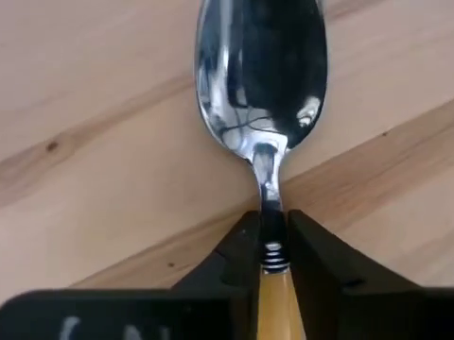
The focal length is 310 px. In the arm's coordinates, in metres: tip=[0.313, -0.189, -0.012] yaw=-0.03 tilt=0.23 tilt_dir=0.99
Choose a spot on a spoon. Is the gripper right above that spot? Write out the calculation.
Spoon: pixel (261, 66)
Where the gripper would land: (273, 226)
Offset right in the image ≈ -0.007 m
Offset up in the image ≈ 0.053 m
Image right, in the arm's axes = (cos(yaw), sin(yaw)) = (cos(-0.03), sin(-0.03)) = (1.000, -0.030)
Image up, in the arm's axes = (-sin(yaw), cos(yaw)) = (0.030, 1.000)
Move = offset right × image right + offset up × image up = -0.007 × (1.000, -0.030) + 0.053 × (0.030, 1.000) = (-0.005, 0.053) m
Target = tip + move = (0.313, -0.189) + (-0.005, 0.053) = (0.308, -0.136) m
Length of the move = √((-0.005)² + 0.053²) = 0.053 m
Lined up (within 0.02 m)? 0.053 ≥ 0.02, so no
